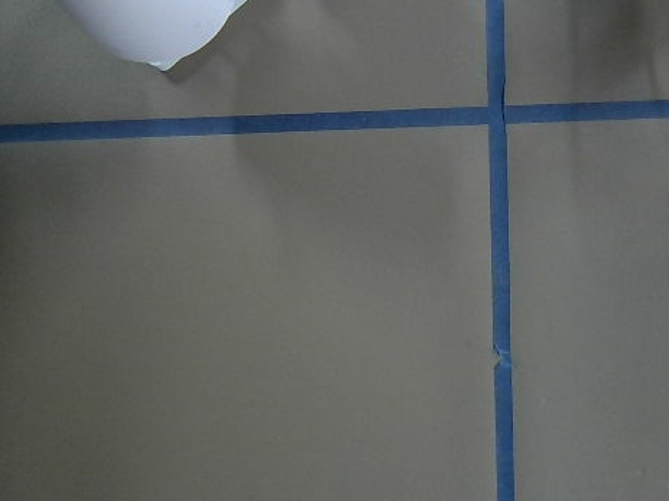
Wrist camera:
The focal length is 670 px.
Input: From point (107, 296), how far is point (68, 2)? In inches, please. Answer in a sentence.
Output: The distance separating point (107, 296) and point (68, 2) is roughly 7 inches.
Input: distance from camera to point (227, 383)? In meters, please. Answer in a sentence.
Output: In this image, the depth of point (227, 383) is roughly 0.39 meters.
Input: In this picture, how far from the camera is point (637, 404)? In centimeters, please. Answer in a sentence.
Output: Point (637, 404) appears at a camera distance of 37 centimeters.
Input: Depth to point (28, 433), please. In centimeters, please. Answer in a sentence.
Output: The estimated depth of point (28, 433) from the camera is 40 centimeters.
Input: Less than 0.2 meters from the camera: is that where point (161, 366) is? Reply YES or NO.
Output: NO
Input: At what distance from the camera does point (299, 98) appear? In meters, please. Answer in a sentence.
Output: The range from the camera to point (299, 98) is 0.37 meters.
